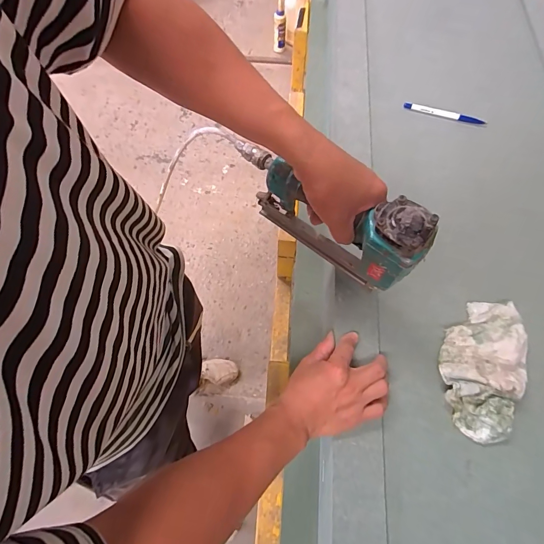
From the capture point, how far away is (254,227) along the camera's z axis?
4.692ft

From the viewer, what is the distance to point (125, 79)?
164.6 cm

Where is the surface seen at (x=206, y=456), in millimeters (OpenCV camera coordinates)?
(-63, 176, 329)

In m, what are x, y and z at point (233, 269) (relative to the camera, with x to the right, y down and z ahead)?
(-0.151, -0.011, 1.354)

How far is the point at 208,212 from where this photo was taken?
1461mm

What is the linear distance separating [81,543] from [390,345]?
0.384m

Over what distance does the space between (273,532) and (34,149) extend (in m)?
0.593

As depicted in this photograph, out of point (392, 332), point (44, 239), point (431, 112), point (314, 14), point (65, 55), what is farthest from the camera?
point (314, 14)

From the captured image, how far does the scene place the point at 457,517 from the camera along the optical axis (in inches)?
15.46

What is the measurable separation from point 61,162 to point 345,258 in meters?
0.343

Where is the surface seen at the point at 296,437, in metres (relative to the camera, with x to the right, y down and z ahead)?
(0.028, 0.183, 0.380)

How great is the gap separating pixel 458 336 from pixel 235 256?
1.009 metres

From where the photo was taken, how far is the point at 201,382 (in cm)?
110.8

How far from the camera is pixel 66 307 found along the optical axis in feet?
0.681

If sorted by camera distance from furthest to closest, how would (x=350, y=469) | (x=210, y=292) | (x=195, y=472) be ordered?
1. (x=210, y=292)
2. (x=350, y=469)
3. (x=195, y=472)

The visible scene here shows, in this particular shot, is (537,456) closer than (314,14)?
Yes

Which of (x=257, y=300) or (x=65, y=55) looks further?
(x=257, y=300)

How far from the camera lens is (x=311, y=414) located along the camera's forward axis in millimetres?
391

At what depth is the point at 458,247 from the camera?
21.22 inches

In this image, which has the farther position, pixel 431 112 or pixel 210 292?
pixel 210 292

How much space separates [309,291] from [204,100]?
0.439m

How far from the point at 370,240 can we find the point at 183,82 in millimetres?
228

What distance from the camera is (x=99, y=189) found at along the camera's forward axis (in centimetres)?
24.1
